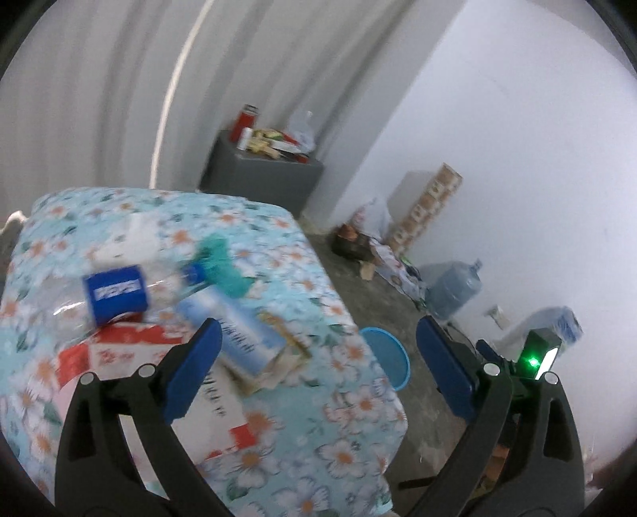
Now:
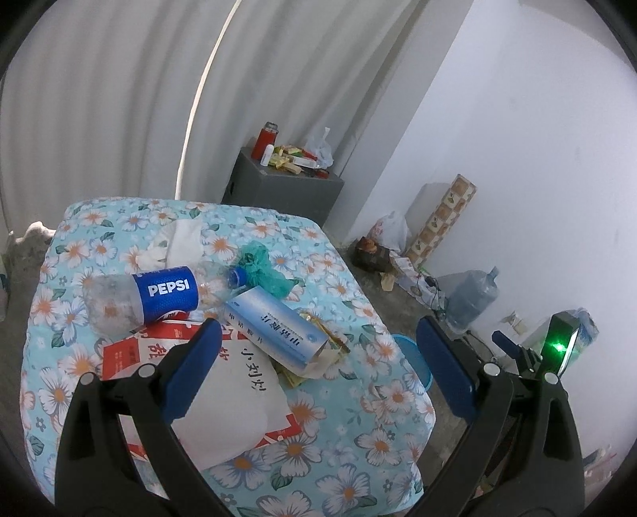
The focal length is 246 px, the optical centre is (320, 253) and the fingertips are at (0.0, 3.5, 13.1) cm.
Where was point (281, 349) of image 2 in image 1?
[234, 355]
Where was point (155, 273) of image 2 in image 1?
[105, 274]
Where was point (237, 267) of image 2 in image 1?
[196, 262]
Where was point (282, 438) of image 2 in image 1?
[238, 448]
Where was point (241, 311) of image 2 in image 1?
[194, 313]
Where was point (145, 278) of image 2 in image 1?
[96, 279]
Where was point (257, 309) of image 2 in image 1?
[211, 311]
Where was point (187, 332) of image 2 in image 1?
[138, 336]
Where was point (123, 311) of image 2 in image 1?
[79, 313]
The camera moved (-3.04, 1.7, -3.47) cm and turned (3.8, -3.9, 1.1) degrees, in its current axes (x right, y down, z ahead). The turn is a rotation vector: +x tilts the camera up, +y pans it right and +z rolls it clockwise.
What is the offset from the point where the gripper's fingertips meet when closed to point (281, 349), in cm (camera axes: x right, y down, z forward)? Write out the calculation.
In image 1: (234, 355)
Lens distortion: too large to triangulate
Depth: about 27.2 cm
Right of the camera: about -4.5 cm
Down from the camera: about 11.4 cm
Offset = (right, down, depth) - fingertips = (-4.5, 11.4, 27.2) - (0.0, 3.5, 13.1) = (-4.5, 7.9, 14.1) cm
Would the fingertips close on that exact spot? no
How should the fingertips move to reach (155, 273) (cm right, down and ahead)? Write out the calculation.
In image 1: (105, 274)
Lens distortion: too large to triangulate
Depth: about 24.0 cm
Right of the camera: about -19.4 cm
Down from the camera: about 2.4 cm
Offset = (right, down, depth) - fingertips = (-19.4, 2.4, 24.0) - (0.0, 3.5, 13.1) = (-19.4, -1.1, 10.9) cm
Would the fingertips close on that exact spot? no
